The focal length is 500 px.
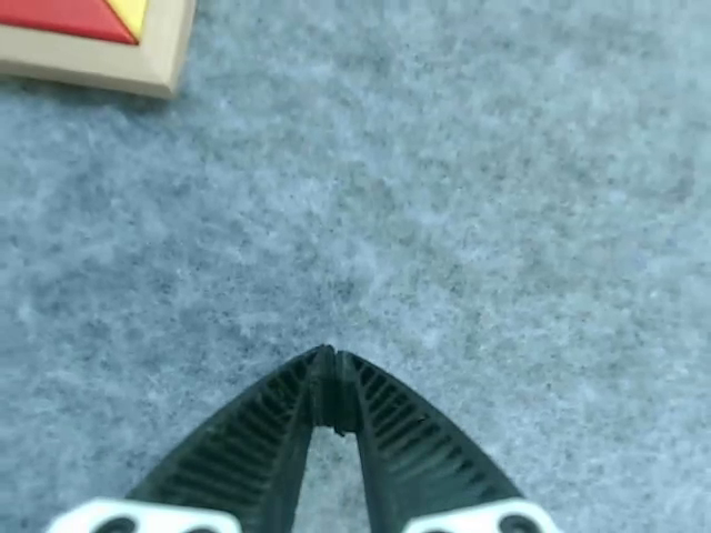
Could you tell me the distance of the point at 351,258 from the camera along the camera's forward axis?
5.39 inches

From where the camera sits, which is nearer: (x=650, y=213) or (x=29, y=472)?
(x=29, y=472)

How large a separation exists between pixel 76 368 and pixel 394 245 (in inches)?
3.47

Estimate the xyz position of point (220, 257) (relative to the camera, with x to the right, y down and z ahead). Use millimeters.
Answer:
(-39, -3, 135)

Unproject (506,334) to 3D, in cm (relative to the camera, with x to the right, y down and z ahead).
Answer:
(3.8, 1.9, 13.8)

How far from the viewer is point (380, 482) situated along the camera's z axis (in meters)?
0.082

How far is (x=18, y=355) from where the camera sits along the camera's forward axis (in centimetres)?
12.7

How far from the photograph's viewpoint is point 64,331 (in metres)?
0.129

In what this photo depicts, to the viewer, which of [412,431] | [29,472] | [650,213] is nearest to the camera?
[412,431]

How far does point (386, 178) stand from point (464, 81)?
3.7cm

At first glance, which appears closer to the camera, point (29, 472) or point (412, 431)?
point (412, 431)

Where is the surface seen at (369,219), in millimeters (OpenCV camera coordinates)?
(1, -13, 139)

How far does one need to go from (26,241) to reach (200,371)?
5.7 centimetres

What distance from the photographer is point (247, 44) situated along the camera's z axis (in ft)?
0.467

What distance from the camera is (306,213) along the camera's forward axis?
13.8 cm

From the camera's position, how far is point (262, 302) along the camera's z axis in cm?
13.4

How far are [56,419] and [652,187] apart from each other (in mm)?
173

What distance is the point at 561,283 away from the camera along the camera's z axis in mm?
140

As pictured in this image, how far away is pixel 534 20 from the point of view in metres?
0.149

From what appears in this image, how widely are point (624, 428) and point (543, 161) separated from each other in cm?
7.7

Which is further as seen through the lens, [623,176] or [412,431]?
[623,176]

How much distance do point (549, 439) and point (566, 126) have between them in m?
0.088

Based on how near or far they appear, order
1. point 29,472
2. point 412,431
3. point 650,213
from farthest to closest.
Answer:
point 650,213, point 29,472, point 412,431
